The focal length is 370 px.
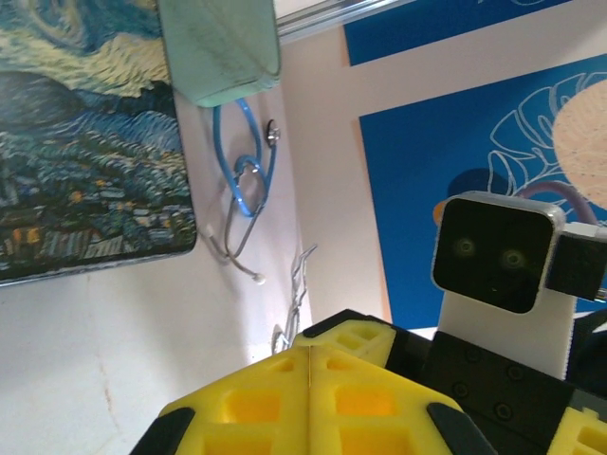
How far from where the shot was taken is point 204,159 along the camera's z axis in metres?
0.393

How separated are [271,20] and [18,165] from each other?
14.09 inches

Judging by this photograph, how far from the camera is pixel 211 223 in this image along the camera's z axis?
1.256 ft

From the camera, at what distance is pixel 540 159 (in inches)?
24.94

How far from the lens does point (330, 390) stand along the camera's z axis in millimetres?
69

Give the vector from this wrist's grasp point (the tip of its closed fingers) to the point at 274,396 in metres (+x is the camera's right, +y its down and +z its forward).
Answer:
(-0.007, -0.003, -0.023)

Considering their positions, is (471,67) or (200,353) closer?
(200,353)

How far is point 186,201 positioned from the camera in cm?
20.2

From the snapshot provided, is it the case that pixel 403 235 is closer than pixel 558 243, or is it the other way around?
pixel 558 243

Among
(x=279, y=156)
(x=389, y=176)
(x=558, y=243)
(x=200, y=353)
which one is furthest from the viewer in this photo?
(x=389, y=176)

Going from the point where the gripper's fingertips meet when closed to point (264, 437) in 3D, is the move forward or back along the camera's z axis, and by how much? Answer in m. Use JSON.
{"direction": "back", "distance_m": 0.035}

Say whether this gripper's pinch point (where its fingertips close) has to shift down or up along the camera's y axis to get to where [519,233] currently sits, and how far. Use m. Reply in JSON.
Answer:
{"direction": "up", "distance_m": 0.032}

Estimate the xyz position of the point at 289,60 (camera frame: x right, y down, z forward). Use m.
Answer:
(-0.030, -0.356, 0.793)

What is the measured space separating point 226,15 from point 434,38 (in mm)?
555

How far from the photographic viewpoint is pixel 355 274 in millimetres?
696

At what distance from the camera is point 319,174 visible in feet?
2.423

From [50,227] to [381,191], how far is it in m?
0.625

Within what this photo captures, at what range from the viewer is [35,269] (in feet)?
0.386

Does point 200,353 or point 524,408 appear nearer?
point 524,408

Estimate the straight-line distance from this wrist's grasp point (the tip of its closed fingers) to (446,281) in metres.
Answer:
0.089

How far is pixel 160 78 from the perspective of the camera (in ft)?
0.656

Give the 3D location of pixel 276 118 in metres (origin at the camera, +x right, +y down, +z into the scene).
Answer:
(-0.048, -0.189, 0.647)

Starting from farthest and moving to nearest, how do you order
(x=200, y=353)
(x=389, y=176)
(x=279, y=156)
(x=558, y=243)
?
(x=389, y=176) > (x=279, y=156) > (x=200, y=353) > (x=558, y=243)

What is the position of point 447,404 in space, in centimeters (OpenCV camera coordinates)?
(2.5, 3.0, 6.3)

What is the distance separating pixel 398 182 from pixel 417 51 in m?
0.262

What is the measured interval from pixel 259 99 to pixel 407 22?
372mm
